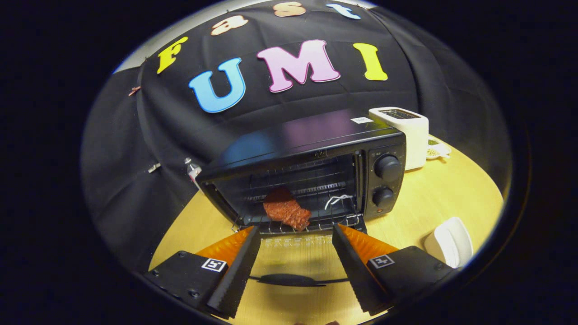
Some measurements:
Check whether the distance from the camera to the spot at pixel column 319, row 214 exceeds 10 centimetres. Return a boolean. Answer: true
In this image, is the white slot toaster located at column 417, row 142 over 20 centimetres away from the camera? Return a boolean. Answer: true
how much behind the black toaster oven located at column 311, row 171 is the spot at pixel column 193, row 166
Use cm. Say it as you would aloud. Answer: thirteen centimetres
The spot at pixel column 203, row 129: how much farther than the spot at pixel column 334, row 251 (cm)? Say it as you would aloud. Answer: forty-seven centimetres
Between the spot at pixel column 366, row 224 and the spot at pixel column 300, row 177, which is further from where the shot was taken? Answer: the spot at pixel column 300, row 177
